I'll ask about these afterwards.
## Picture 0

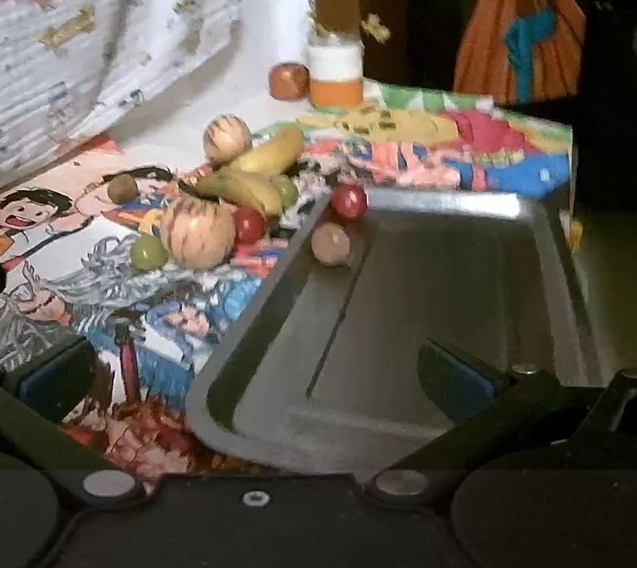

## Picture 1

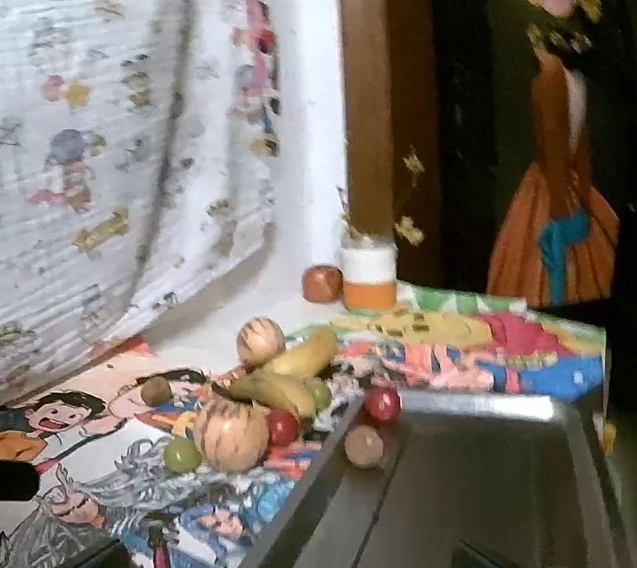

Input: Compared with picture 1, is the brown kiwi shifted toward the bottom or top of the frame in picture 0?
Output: top
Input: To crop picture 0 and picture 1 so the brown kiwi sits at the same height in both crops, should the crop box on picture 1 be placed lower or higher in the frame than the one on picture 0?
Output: lower
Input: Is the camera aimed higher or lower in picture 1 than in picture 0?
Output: higher
